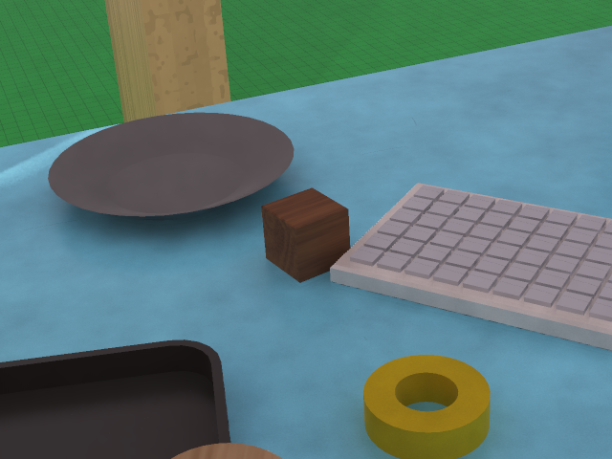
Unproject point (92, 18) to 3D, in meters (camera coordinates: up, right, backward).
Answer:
(0.753, -0.763, -3.695)

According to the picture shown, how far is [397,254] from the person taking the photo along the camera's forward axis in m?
0.650

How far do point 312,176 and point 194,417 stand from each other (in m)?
0.298

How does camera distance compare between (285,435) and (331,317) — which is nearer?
(285,435)

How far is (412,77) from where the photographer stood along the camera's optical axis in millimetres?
973

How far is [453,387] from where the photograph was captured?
20.87 inches

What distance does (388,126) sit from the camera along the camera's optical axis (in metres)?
0.874

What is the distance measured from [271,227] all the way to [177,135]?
21.8cm

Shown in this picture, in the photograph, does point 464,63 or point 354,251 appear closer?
point 354,251

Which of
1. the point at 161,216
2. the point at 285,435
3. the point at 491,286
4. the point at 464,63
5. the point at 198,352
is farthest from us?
the point at 464,63

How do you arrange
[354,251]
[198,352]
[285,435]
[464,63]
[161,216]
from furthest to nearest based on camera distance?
[464,63], [161,216], [354,251], [198,352], [285,435]

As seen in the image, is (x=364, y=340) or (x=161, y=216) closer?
(x=364, y=340)

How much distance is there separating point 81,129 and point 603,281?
2.321 metres

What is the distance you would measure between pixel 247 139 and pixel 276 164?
6.6 centimetres

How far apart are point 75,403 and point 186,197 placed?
0.800 ft

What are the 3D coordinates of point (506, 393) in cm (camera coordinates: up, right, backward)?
(-8.7, 10.6, -54.8)

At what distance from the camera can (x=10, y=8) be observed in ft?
12.746

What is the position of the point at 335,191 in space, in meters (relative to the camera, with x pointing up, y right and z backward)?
(0.028, 0.022, -0.772)

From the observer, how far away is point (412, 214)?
69.6cm

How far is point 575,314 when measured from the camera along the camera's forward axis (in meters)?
0.585

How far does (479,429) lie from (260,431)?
0.112 m

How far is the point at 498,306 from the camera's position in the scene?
0.599 m

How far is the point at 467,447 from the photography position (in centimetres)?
50.6
